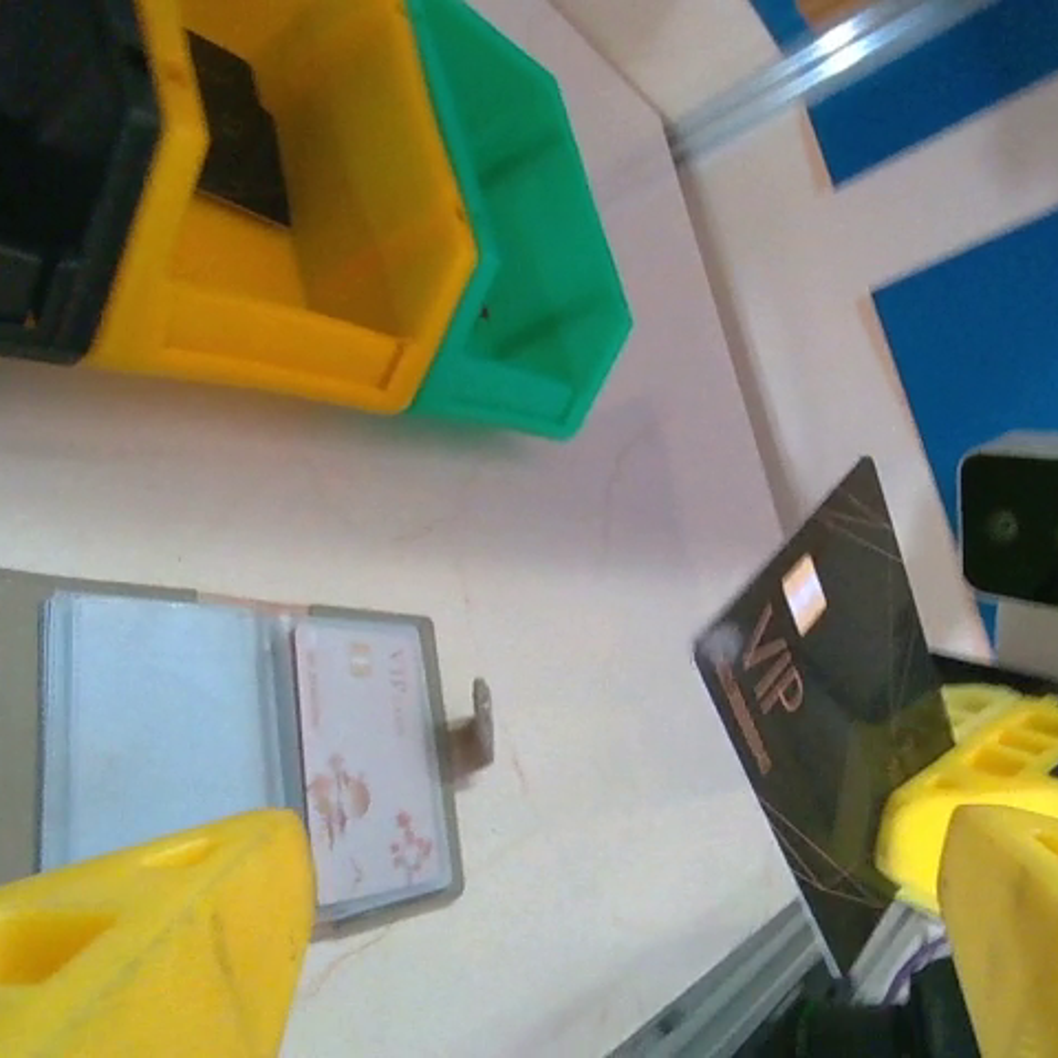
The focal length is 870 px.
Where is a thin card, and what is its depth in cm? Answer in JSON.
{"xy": [362, 695], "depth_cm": 29.6}
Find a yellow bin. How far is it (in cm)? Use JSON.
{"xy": [369, 203], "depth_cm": 32.5}
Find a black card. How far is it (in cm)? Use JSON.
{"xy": [818, 666], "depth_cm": 14.7}
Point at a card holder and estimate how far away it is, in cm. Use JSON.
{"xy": [137, 715], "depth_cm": 22.9}
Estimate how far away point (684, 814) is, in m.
0.464
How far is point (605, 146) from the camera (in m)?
0.694
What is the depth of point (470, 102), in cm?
40.3
